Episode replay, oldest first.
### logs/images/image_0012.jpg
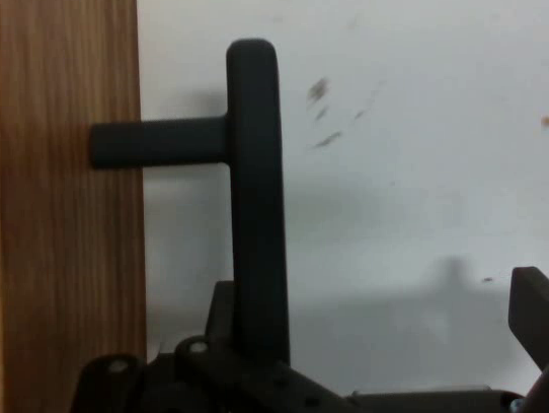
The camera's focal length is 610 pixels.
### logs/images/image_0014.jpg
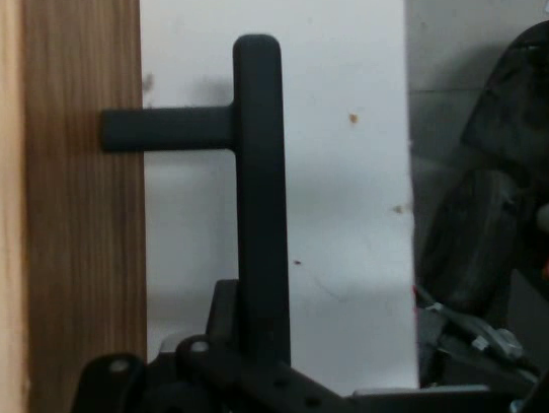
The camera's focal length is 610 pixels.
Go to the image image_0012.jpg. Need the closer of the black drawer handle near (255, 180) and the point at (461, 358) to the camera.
That would be the black drawer handle near (255, 180).
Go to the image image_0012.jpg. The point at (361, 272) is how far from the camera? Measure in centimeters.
Roughly 22.6cm from the viewpoint.
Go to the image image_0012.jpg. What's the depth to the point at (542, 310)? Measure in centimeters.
Somewhere near 16.0cm.
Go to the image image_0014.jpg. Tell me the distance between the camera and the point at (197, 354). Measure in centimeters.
About 13.1cm.
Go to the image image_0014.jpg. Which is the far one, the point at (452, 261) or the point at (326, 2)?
Looks like the point at (452, 261).
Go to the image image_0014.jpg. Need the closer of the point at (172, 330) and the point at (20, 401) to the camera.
I'd say the point at (20, 401).
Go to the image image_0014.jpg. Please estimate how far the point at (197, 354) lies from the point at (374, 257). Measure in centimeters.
They're about 12.1cm apart.
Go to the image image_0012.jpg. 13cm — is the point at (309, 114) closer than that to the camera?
no
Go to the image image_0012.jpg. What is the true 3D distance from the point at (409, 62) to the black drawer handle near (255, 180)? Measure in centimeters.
About 10.7cm.
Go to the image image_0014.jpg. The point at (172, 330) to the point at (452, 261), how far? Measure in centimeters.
Estimated: 71.9cm.
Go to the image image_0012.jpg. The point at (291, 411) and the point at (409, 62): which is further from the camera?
The point at (409, 62) is further away.
